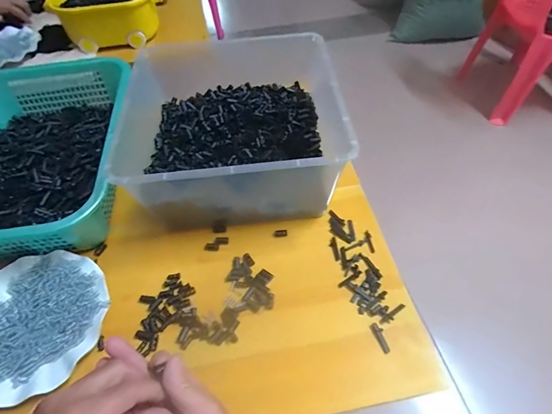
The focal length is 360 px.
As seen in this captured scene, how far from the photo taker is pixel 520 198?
1.35m

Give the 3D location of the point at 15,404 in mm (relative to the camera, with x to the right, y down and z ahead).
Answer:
(-274, 208, 375)

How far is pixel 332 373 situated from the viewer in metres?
0.40

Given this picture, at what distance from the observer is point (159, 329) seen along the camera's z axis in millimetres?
434

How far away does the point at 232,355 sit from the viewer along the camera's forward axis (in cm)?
41.5

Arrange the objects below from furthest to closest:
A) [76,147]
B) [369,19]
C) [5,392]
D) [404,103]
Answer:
[369,19] > [404,103] > [76,147] > [5,392]

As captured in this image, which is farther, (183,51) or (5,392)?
(183,51)

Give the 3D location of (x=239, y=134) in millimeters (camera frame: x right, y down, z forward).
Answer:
(-60, -117, 575)

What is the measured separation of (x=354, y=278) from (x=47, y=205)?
0.43 m

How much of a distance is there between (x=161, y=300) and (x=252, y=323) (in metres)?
0.12

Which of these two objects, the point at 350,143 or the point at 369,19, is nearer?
the point at 350,143

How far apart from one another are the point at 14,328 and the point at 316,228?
397 mm

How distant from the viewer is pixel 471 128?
142.4cm

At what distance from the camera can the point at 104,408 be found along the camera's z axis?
0.867 ft

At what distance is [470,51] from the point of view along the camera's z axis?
59.39 inches

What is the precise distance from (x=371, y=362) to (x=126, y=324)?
0.30 metres

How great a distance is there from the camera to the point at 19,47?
2.688 ft

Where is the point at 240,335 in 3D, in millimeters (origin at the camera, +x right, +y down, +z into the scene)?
(-43, 155, 428)

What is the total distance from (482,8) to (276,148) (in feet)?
5.34

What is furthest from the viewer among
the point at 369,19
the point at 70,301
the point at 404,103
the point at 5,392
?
the point at 369,19

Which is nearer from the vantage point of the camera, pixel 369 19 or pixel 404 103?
pixel 404 103

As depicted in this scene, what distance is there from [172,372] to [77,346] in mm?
175

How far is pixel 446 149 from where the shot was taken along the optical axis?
147.5cm
